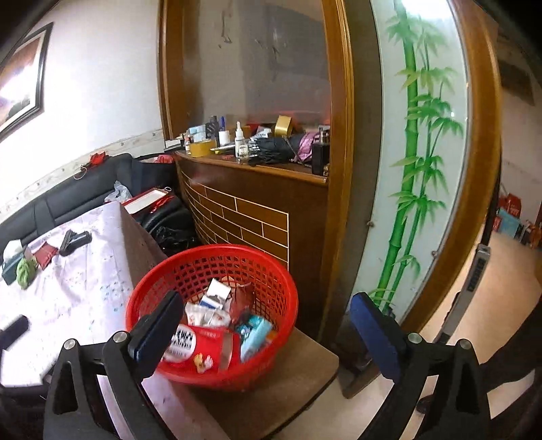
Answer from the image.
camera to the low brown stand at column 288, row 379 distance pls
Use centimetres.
Roughly 27.6 cm.
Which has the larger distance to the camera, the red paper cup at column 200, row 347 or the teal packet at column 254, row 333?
The teal packet.
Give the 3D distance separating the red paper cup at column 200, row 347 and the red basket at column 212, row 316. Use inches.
Roughly 2.5 in.
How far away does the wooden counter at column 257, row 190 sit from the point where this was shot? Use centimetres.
Roughly 54.5 cm.
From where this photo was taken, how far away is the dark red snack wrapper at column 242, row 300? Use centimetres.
Roughly 28.1 cm.
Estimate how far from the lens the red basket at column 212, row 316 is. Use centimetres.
Roughly 27.0 cm.
